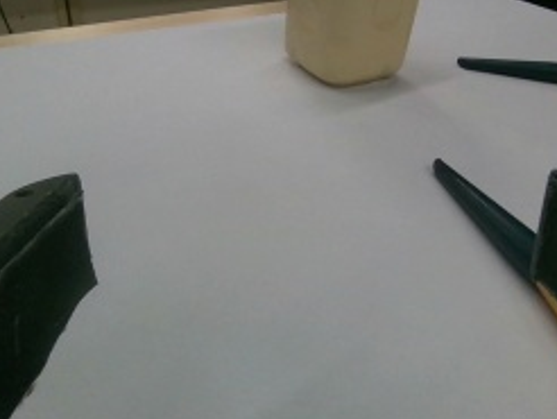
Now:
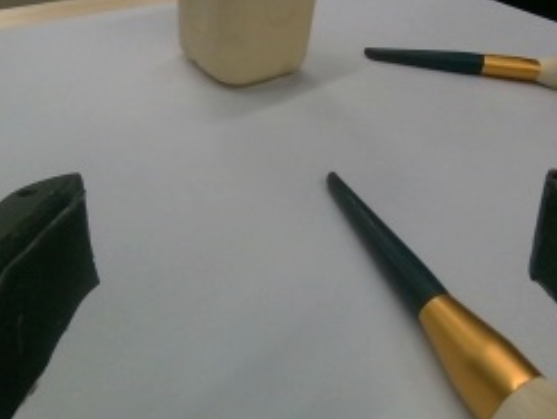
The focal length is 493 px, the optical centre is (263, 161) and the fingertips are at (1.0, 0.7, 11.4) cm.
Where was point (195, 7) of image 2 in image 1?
[305, 11]
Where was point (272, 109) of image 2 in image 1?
[371, 108]
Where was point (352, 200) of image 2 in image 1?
[461, 184]
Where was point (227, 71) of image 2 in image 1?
[332, 71]
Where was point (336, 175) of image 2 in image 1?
[442, 161]
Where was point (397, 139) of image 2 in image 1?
[496, 137]
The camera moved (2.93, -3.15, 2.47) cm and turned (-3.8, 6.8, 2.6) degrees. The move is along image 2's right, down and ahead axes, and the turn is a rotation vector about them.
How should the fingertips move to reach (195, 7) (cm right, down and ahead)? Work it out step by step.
Match in image 1: (305, 11)
Lens distortion: small
Without the rotation = (305, 11) rotated by (3.8, -6.8, -2.6) degrees = (239, -26)
Disparity in x = 239 - 195 = 44 px
Pixels from centre = 239 - 263 = -24 px
Depth = (focal length * move right - pixels from centre * move ahead) / disparity = (493 * 2.93 - (-24) * 2.47) / 44 = (1444.49 - (-59.28)) / 44 = 1503.77 / 44 = 34.2 cm
Right of the camera = (x - centre x) * depth / focal length = (195 - 263) * 34.2 / 493 = -4.7 cm
Down from the camera = (y - centre y) * depth / focal length = (7 - 161) * 34.2 / 493 = -10.7 cm
Offset = (right, down, depth) - fingertips = (-4.7, -10.7, 34.2) - (1.0, 0.7, 11.4) = (-5.7, -11.4, 22.8) cm
Would the fingertips close on that exact spot? no
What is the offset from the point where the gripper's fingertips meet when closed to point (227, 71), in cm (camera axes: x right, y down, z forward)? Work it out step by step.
Match in image 1: (332, 71)
Lens distortion: small
Without the rotation = (332, 71) rotated by (3.8, -6.8, -2.6) degrees = (269, 36)
Disparity in x = 269 - 227 = 42 px
Pixels from centre = 269 - 263 = 6 px
Depth = (focal length * move right - pixels from centre * move ahead) / disparity = (493 * 2.93 - 6 * 2.47) / 42 = (1444.49 - 14.82) / 42 = 1429.67 / 42 = 34.0 cm
Right of the camera = (x - centre x) * depth / focal length = (227 - 263) * 34.0 / 493 = -2.5 cm
Down from the camera = (y - centre y) * depth / focal length = (71 - 161) * 34.0 / 493 = -6.2 cm
Offset = (right, down, depth) - fingertips = (-2.5, -6.2, 34.0) - (1.0, 0.7, 11.4) = (-3.5, -6.9, 22.6) cm
Would the fingertips close on that exact spot? no
